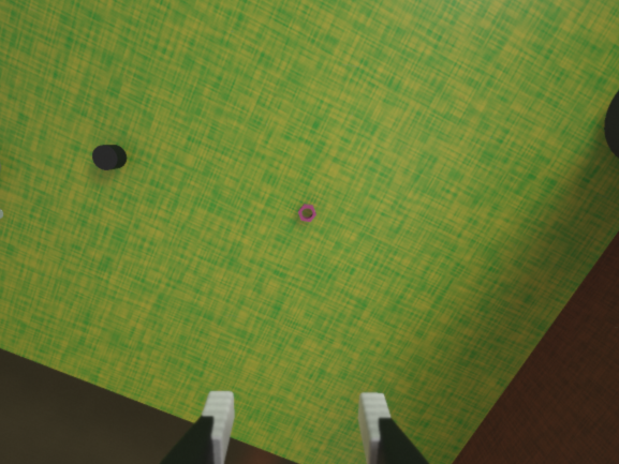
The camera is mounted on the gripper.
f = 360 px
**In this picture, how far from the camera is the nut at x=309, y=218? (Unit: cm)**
36 cm

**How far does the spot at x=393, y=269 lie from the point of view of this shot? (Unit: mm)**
387 mm

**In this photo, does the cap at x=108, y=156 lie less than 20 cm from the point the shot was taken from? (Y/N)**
N

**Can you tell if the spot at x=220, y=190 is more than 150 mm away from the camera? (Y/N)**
Y

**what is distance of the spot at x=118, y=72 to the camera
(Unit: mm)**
332 mm

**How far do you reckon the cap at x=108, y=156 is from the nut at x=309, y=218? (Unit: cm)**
20 cm

